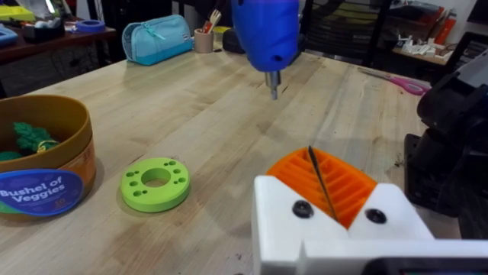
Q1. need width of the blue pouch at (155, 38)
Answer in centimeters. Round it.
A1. 11

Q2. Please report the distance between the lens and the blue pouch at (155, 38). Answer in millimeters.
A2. 716

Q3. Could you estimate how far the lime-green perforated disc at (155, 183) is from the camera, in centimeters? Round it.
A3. 37

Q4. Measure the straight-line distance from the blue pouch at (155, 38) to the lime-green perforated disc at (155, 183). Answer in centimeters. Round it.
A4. 48

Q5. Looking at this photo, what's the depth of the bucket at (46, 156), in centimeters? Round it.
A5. 28

